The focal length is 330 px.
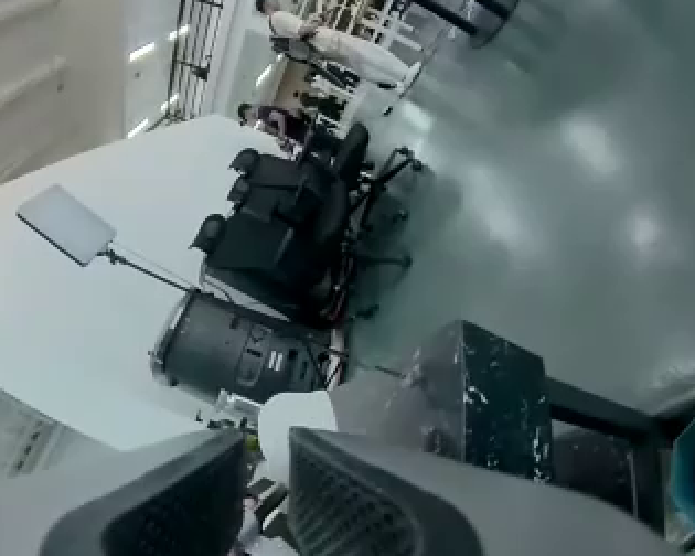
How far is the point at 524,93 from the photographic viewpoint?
1.41m

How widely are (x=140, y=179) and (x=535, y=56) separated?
333.9 cm

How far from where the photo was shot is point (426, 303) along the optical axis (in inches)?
61.11

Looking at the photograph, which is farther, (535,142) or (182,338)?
(182,338)

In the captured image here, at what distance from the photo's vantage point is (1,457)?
221.6 centimetres

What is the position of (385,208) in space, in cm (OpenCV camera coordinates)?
(29.0, -52.1, 253.2)

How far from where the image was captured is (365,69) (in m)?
3.20

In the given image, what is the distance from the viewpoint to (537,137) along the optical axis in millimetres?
1252

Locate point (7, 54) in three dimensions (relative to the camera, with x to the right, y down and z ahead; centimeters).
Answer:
(-567.1, -405.2, 318.2)

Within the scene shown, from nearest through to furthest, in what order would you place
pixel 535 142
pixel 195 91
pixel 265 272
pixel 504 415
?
pixel 504 415, pixel 535 142, pixel 265 272, pixel 195 91

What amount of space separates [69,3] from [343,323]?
24.825ft

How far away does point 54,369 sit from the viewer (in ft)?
4.08

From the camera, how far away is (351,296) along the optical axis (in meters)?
2.40

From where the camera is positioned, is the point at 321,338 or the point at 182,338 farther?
the point at 321,338

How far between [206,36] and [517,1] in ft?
19.12

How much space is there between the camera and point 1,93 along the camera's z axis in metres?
3.42

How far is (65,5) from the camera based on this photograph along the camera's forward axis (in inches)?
145.91

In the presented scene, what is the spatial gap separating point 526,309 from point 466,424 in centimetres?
84.3

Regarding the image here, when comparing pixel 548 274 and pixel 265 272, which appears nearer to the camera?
pixel 548 274

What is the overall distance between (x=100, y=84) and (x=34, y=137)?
1.83 meters

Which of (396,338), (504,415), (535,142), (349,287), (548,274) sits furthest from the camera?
(349,287)

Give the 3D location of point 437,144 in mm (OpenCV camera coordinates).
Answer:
(609, -854, 2120)

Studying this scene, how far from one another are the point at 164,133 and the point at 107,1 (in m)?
3.93
